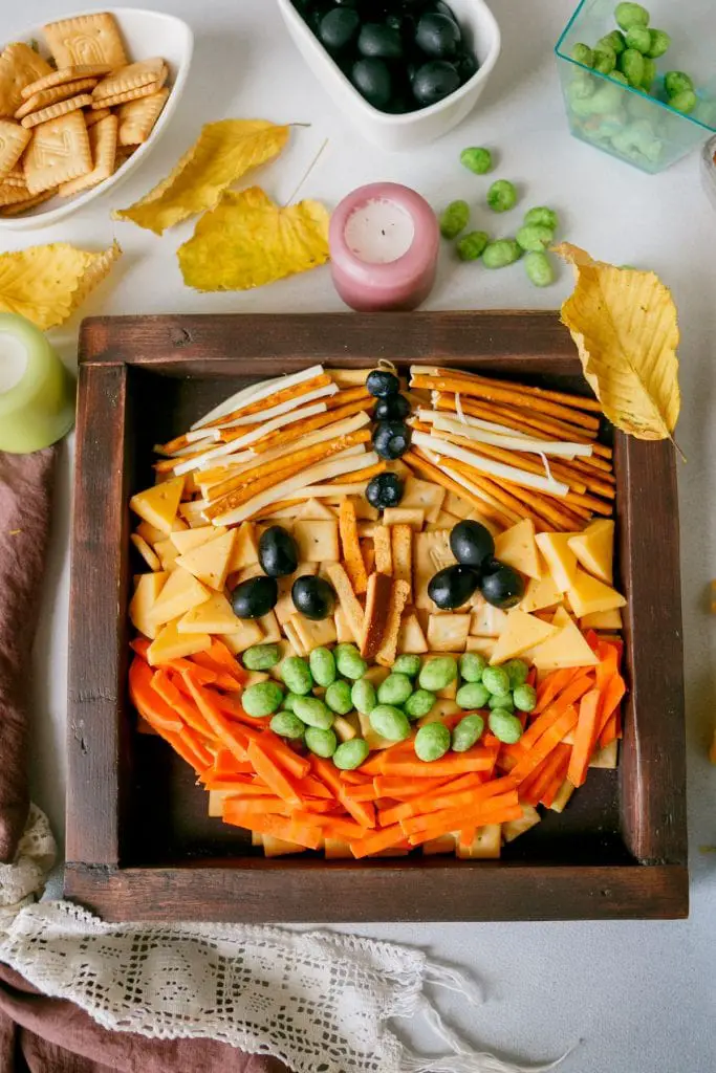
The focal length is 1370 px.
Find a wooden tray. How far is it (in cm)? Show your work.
Position in the image: (159, 793)
Endpoints: (82, 411), (682, 913)
Span in the image = sqrt((682 - 82)^2 + (913 - 411)^2) = 782 px
Physical span ≈ 35.6 cm
Distance from the camera = focal length * physical span / span in the image = 1370 * 35.6 / 782 = 62.4 cm
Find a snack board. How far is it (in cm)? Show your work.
Position in the image: (348, 581)
Endpoints: (180, 319), (541, 911)
Span in the image = sqrt((541 - 180)^2 + (911 - 319)^2) = 693 px
Physical span ≈ 32.1 cm
Distance from the camera = focal length * physical span / span in the image = 1370 * 32.1 / 693 = 63.5 cm
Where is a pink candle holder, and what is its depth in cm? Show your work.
Position in the image: (384, 248)
Endpoints: (383, 311), (386, 182)
Span in the image = sqrt((386 - 383)^2 + (311 - 182)^2) = 129 px
Physical span ≈ 6.0 cm
Distance from the camera = focal length * physical span / span in the image = 1370 * 6.0 / 129 = 63.7 cm
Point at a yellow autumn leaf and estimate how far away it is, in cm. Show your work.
Position in the image: (626, 344)
Endpoints: (568, 242), (660, 438)
Span in the image = sqrt((660 - 568)^2 + (438 - 242)^2) = 217 px
Physical span ≈ 10.0 cm
Distance from the camera = focal length * physical span / span in the image = 1370 * 10.0 / 217 = 63.1 cm
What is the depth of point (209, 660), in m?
0.635
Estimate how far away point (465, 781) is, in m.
0.618
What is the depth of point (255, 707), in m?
0.626
